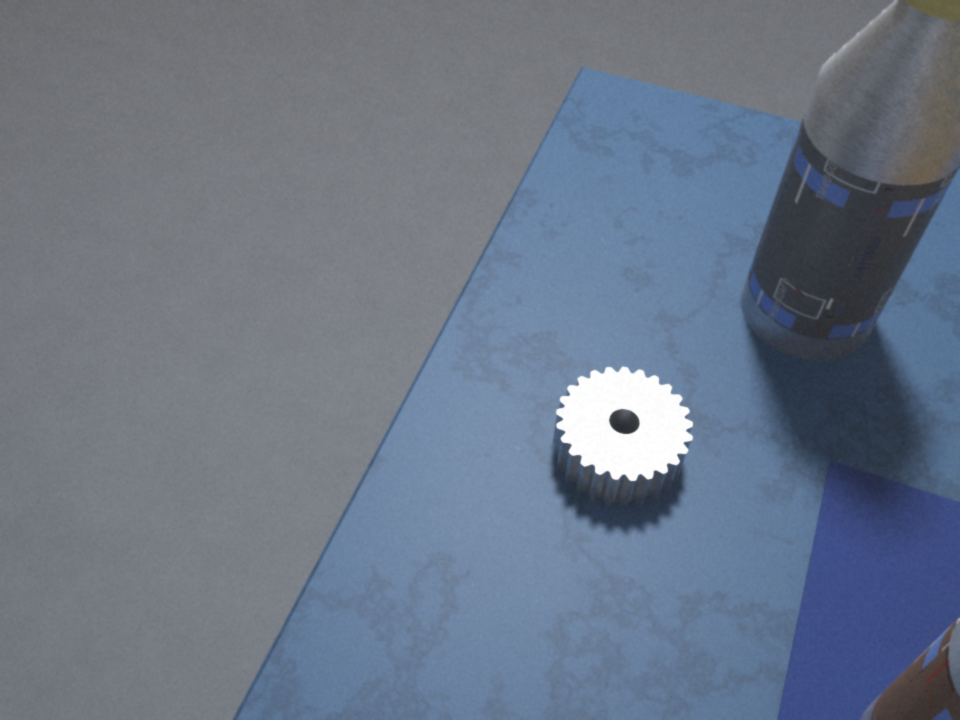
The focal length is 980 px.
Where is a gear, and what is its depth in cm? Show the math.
Location: (612, 453)
Opposite edges: (557, 416), (684, 458)
Apparent span = sqrt((684 - 557)**2 + (458 - 416)**2) = 134 px
Real span ~ 5.2 cm
Depth = focal length * real span / apparent span = 980 * 5.2 / 134 = 38.0 cm
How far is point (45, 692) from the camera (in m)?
1.220
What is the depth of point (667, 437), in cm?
38.4
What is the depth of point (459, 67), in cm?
201.3
